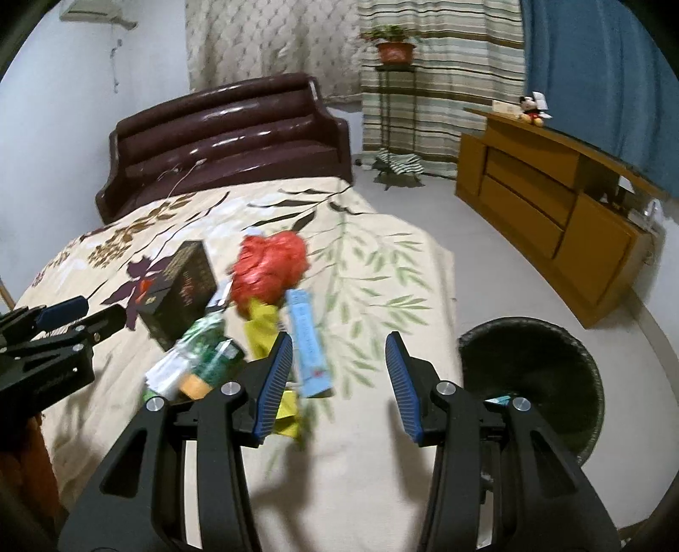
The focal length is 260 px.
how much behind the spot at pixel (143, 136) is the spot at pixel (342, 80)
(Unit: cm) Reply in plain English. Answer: The spot at pixel (342, 80) is farther from the camera than the spot at pixel (143, 136) by 41.2 cm.
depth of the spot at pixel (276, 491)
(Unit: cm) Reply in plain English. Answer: The range from the camera to the spot at pixel (276, 491) is 10.2 cm.
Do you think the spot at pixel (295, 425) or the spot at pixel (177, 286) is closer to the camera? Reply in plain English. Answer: Between the spot at pixel (177, 286) and the spot at pixel (295, 425), the nearer to the camera turns out to be the spot at pixel (295, 425).
